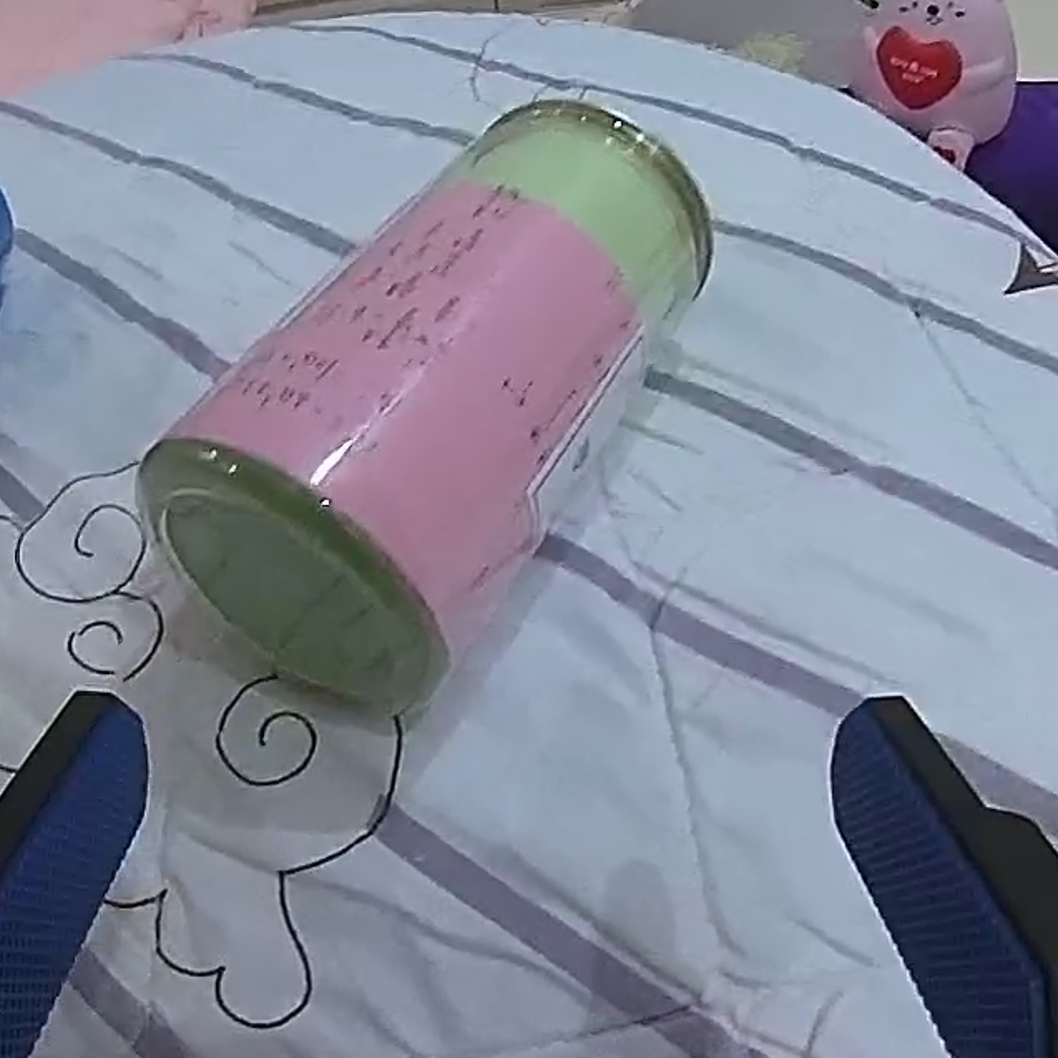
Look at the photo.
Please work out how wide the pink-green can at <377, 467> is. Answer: Approximately 2.4 inches
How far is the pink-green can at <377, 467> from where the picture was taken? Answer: Approximately 6.4 inches
